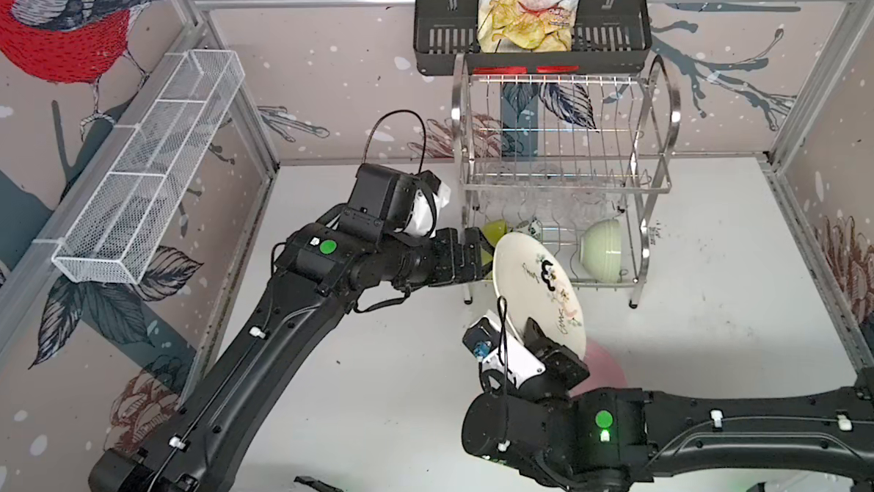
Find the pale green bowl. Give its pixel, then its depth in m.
(602, 247), 0.905 m
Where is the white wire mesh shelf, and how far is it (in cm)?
(125, 204), 74.8 cm
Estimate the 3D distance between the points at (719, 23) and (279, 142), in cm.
97.8
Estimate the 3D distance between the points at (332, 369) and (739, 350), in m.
0.718
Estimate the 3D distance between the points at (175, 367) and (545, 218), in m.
0.717
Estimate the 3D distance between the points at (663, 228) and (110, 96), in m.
0.997
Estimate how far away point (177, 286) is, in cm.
94.1
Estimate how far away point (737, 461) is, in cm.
43.6
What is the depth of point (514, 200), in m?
1.052
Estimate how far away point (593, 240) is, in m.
0.930
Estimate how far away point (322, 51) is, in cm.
107.4
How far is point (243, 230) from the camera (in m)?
1.176
